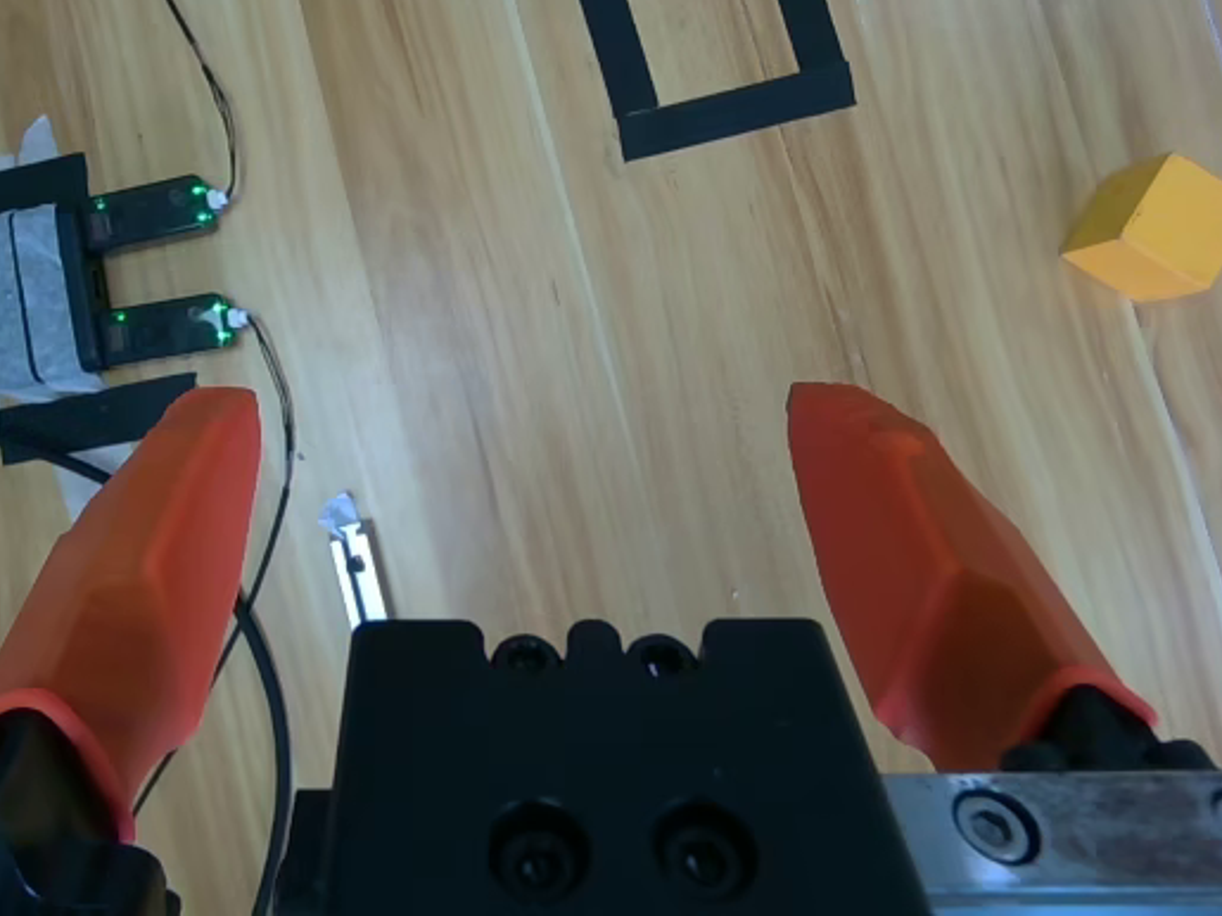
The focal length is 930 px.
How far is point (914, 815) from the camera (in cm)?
7.5
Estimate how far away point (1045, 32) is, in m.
0.393
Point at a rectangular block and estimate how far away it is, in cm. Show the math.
Position in the image: (1156, 231)
Edges: (1123, 291), (1197, 164)
Size in the image = sqrt((1197 - 1123)**2 + (291 - 164)**2) = 147 px
Actual size ~ 5.4 cm
Distance from the camera = focal length * actual size / size in the image = 930 * 5.4 / 147 = 34.2 cm
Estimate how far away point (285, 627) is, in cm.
39.1
